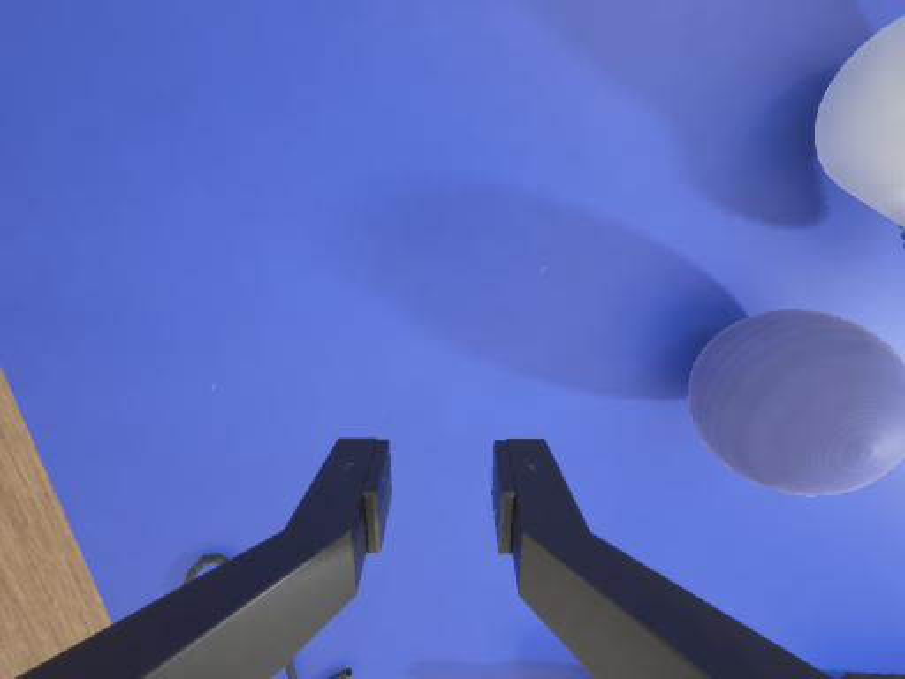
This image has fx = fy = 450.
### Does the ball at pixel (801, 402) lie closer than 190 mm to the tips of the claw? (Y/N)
Y

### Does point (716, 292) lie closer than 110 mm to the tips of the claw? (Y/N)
N

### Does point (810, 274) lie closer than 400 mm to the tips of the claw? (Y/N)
Y

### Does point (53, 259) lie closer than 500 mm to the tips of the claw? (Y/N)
Y

